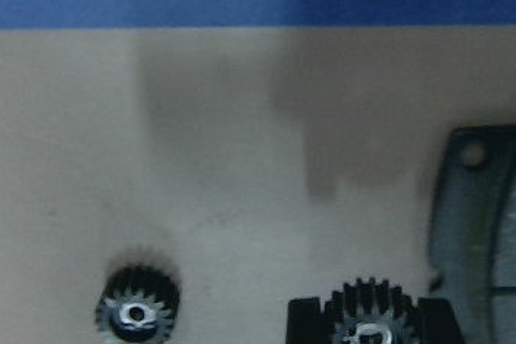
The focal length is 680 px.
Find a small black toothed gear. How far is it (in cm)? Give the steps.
Position in the image: (372, 318)
Endpoints: (331, 333), (416, 328)
Apparent span = sqrt((416 - 331)**2 + (333 - 328)**2) = 85 px
Real span ~ 1.8 cm
Depth = focal length * real span / apparent span = 680 * 1.8 / 85 = 14.4 cm
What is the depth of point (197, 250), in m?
0.194
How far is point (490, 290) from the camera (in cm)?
18.9
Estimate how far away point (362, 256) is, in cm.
19.6
